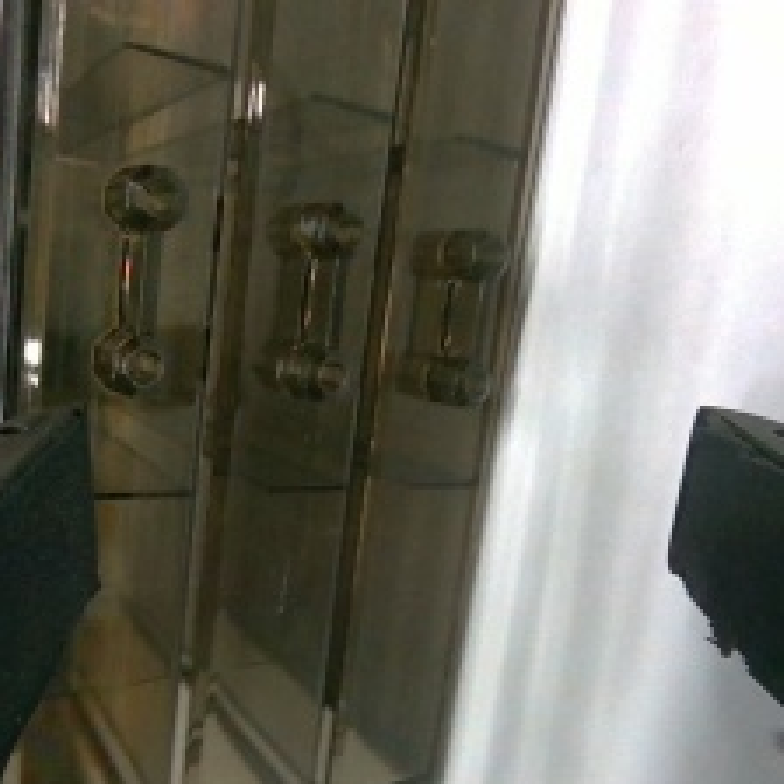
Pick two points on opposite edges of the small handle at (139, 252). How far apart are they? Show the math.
True size ≈ 3.6 cm
Endpoints: (131, 394), (145, 167)
Apparent size = √((145 - 131)² + (394 - 167)²) = 227 px
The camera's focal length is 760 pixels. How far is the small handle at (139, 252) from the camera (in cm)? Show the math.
Depth = focal length × true size / apparent size = 760 × 3.6 / 227 = 12.1 cm
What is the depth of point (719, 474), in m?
0.09
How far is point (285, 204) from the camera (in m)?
0.13
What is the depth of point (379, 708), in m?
0.17
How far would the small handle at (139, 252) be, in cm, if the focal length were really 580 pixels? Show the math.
Depth = focal length × true size / apparent size = 580 × 3.6 / 227 = 9.2 cm
